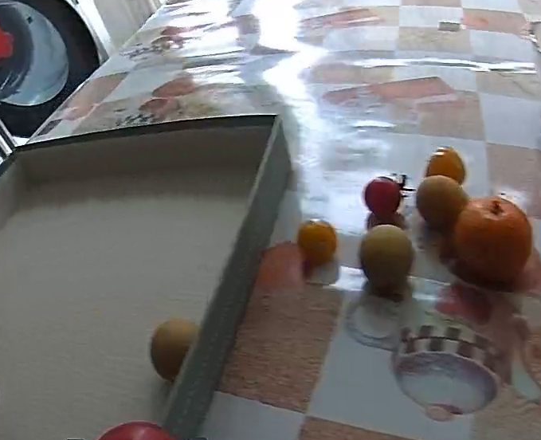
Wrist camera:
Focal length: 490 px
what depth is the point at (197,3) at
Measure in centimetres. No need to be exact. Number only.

62

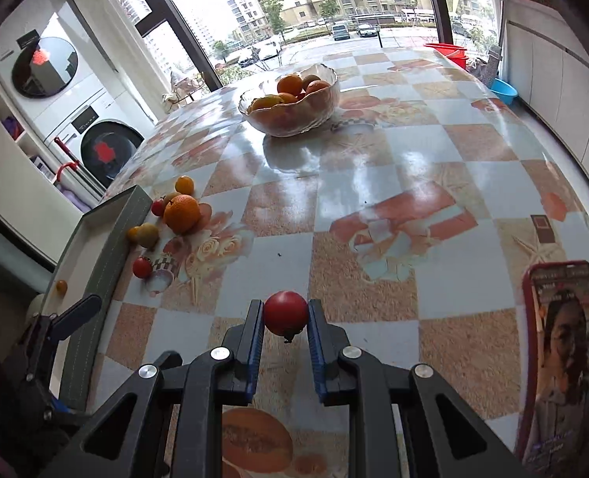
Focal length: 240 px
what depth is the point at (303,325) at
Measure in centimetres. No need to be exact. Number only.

11

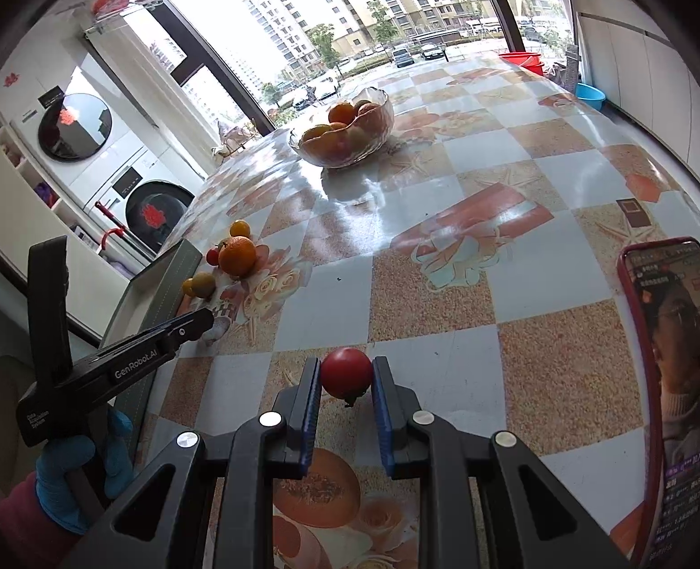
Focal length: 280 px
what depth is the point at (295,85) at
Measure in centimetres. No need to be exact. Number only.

257

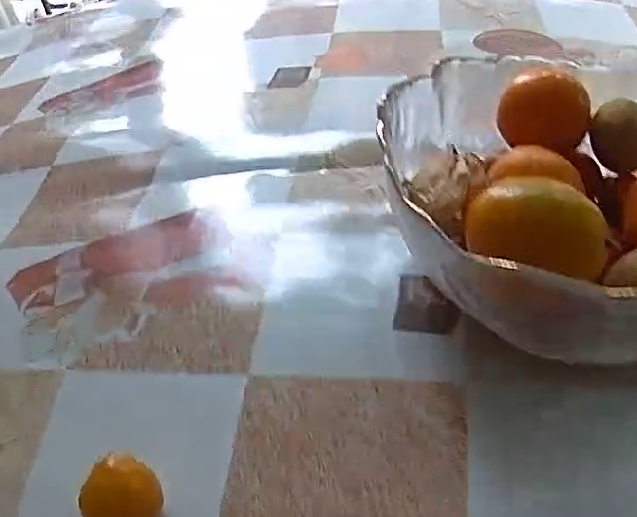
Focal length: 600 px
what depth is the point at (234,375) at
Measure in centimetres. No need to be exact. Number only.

18

